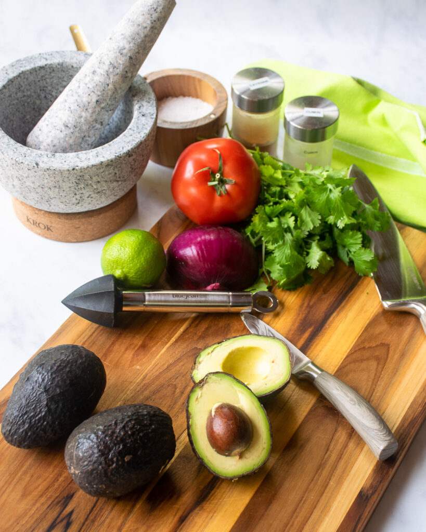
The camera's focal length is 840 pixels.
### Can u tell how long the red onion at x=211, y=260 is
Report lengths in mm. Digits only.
91

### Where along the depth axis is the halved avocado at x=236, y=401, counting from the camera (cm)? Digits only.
68.5

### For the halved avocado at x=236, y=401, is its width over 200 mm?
No.

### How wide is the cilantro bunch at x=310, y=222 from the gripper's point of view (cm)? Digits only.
13.2

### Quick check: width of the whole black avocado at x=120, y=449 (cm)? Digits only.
6.6

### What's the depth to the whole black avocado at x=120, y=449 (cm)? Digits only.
65.0

